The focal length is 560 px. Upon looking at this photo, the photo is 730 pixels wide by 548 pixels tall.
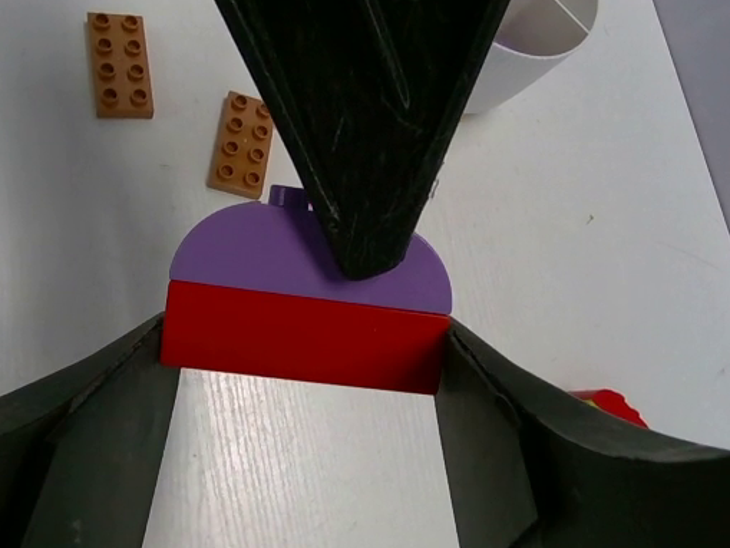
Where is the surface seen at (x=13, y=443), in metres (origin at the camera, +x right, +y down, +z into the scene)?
(-0.045, 0.022, 0.069)

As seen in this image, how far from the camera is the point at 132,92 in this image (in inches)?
12.30

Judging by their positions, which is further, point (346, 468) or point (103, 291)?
point (346, 468)

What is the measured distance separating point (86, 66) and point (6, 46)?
43 millimetres

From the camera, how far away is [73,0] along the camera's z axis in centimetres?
32.1

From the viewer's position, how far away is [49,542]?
0.078 metres

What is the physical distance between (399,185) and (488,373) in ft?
0.130

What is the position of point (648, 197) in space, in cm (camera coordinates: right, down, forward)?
(24.6, -6.7, 49.9)

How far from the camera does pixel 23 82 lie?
0.980 ft

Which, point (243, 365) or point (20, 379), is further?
point (20, 379)

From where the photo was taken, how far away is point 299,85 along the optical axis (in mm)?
106

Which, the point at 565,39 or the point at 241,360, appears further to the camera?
the point at 565,39

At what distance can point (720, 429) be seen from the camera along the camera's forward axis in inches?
18.49

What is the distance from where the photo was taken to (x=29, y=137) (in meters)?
0.294

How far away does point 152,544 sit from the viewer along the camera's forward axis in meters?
0.277

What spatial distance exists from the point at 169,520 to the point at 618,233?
39.6 centimetres

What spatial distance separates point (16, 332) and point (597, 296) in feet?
1.298

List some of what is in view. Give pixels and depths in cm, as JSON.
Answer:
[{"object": "white divided dish", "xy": [538, 35], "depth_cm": 37.6}]
